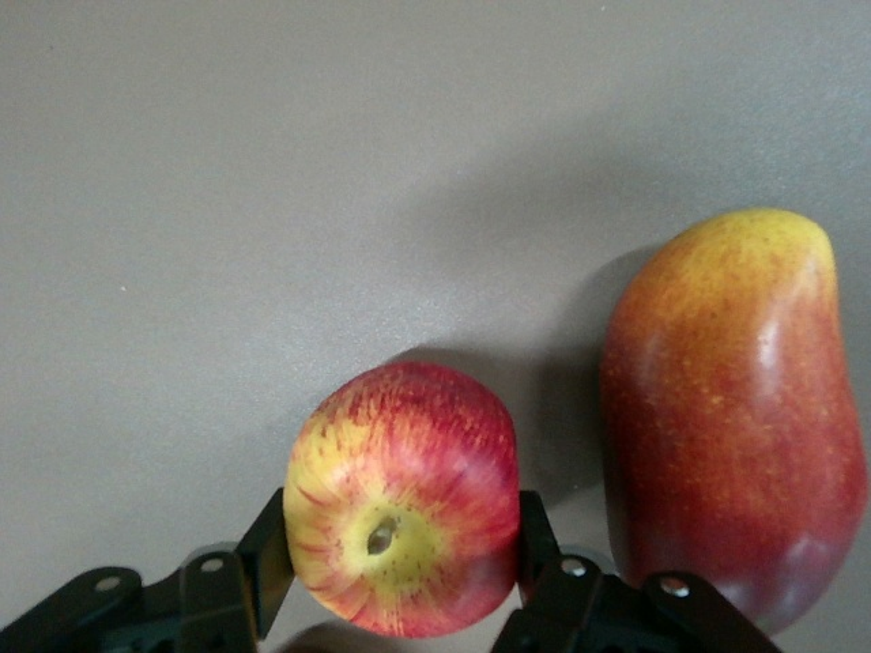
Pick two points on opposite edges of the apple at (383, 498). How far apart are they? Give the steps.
Physical size ≈ 6.0 cm
Endpoints: (283, 498), (517, 498)
Apparent size = 517 − 283 = 234 px
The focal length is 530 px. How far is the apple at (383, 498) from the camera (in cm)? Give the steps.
Depth = focal length × physical size / apparent size = 530 × 6.0 / 234 = 13.6 cm
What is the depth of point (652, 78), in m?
0.172
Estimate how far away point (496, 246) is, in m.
0.183
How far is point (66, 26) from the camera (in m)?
0.196
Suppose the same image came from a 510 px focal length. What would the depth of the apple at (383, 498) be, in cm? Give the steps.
Depth = focal length × physical size / apparent size = 510 × 6.0 / 234 = 13.1 cm
